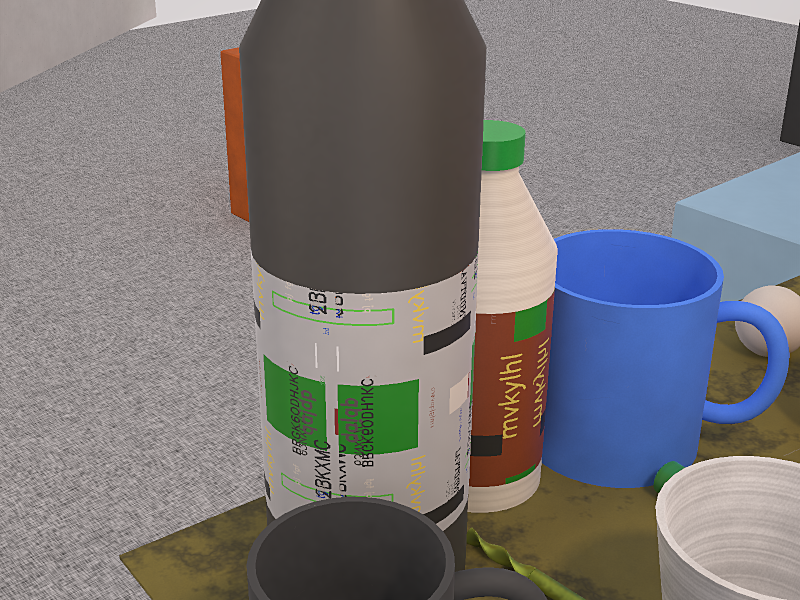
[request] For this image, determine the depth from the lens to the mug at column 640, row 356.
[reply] 52 centimeters
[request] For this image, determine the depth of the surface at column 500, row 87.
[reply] 428 centimeters
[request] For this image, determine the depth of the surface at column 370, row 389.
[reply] 41 centimeters
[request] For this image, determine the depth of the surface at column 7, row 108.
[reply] 400 centimeters
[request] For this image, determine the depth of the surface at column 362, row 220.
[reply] 38 centimeters
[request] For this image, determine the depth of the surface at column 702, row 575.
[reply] 38 centimeters
